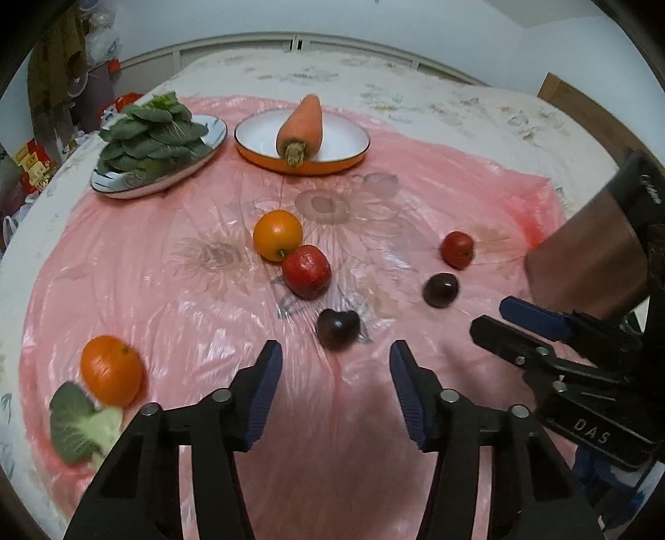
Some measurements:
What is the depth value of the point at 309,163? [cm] 23.8
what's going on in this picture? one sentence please black robot grippers are over a table covered with a pink plastic sheet, with various fruits and vegetables on it, some of them on plates.
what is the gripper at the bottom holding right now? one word nothing
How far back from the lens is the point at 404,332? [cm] 17.1
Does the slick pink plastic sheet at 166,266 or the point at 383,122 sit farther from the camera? point at 383,122
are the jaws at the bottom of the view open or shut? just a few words they're wide open
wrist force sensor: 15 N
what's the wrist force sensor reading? 15 N
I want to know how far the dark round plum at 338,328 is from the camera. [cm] 15.1
